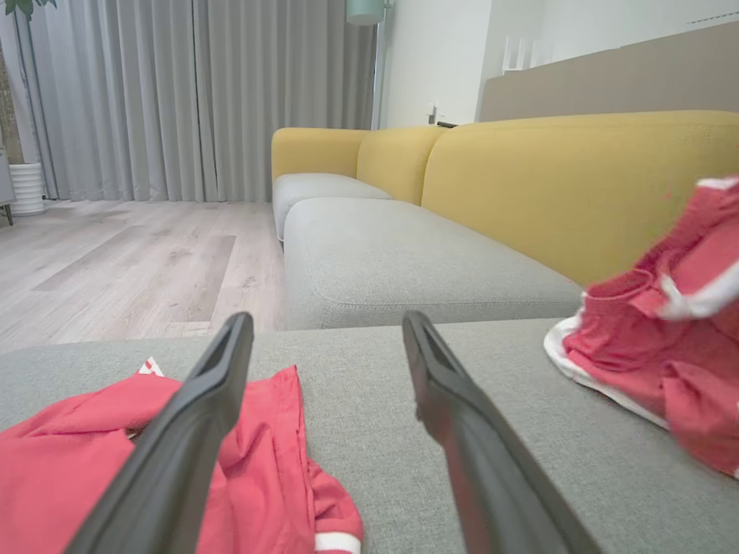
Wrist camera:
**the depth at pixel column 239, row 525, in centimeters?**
17 cm

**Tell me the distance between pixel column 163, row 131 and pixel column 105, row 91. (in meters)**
0.53 m

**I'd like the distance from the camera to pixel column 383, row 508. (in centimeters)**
21 cm

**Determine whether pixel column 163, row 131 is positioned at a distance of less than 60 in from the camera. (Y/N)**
N

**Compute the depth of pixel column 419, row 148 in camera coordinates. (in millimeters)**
1727 mm

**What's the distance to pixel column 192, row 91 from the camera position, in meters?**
3.07 m

